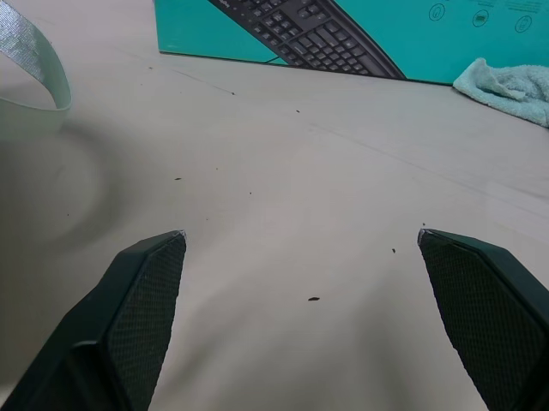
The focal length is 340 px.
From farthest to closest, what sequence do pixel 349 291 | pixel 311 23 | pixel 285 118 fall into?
pixel 311 23, pixel 285 118, pixel 349 291

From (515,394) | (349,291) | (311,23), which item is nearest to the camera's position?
(515,394)

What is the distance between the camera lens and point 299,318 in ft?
0.500

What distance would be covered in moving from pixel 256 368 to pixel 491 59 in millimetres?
458

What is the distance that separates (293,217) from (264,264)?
0.042 meters

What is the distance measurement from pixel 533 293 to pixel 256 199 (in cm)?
16.3

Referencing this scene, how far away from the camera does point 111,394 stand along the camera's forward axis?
0.196 ft

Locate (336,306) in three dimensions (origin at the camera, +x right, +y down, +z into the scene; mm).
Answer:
(31, 47, 157)

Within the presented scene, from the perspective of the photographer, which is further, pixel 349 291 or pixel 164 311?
pixel 349 291

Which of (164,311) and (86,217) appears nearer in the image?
(164,311)

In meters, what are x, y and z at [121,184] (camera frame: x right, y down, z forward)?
(-0.093, -0.013, 0.211)

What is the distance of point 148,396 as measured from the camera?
0.069 metres

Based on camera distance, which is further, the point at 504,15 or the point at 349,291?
the point at 504,15

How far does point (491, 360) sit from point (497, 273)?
1.8cm

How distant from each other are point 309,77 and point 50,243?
31.8 centimetres

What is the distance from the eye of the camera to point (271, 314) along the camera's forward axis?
15.3 cm

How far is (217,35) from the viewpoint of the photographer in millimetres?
384

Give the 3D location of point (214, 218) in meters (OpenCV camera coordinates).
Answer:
(-0.032, 0.008, 0.197)

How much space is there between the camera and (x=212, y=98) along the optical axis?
0.320m

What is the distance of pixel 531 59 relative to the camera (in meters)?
0.412

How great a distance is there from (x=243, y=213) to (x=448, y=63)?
14.17 inches

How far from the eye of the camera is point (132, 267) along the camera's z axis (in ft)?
0.232

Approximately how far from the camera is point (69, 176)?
0.211 meters
